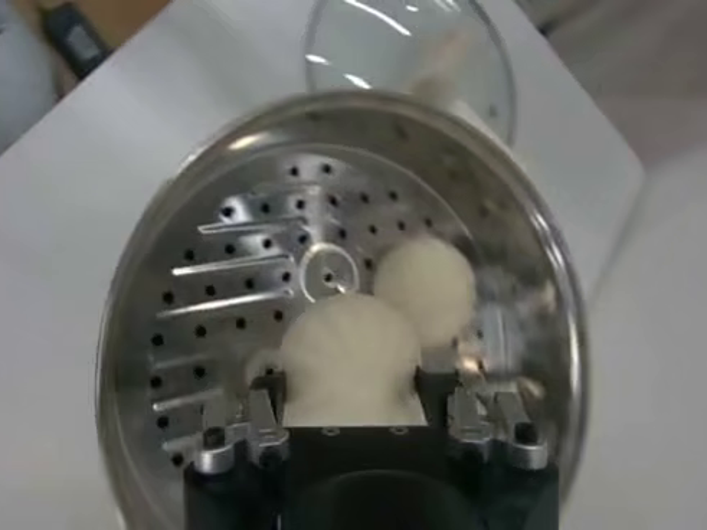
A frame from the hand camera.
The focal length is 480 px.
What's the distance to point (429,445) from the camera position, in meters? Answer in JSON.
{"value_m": 0.155}
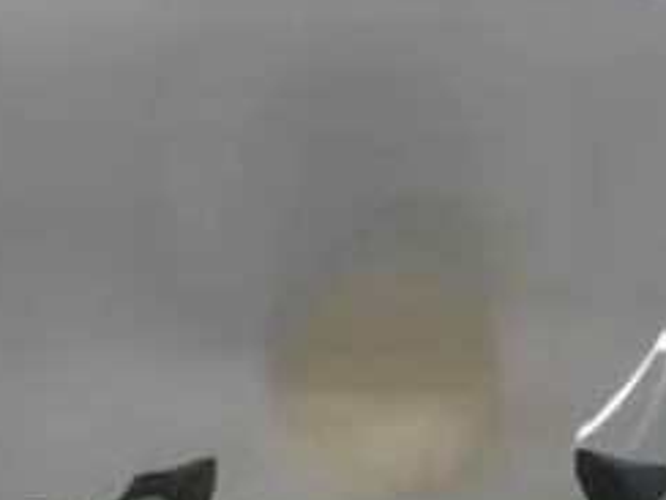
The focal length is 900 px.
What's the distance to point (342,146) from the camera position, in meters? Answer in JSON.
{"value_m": 0.309}
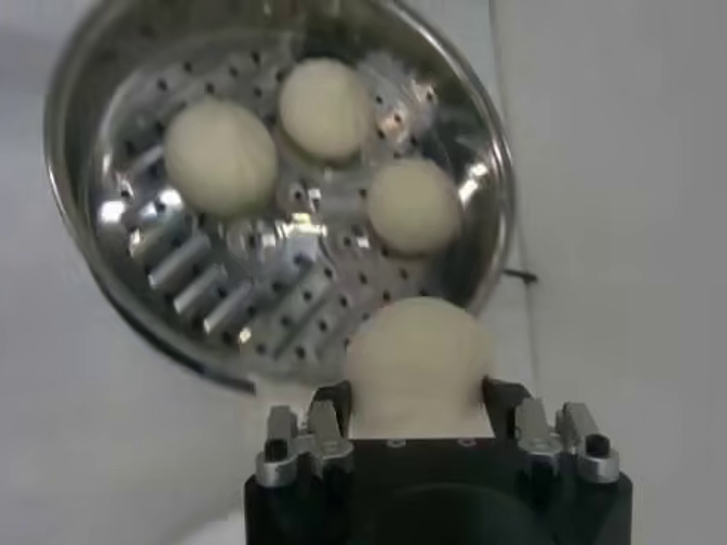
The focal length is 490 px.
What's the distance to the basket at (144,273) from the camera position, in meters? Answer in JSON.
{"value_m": 0.328}
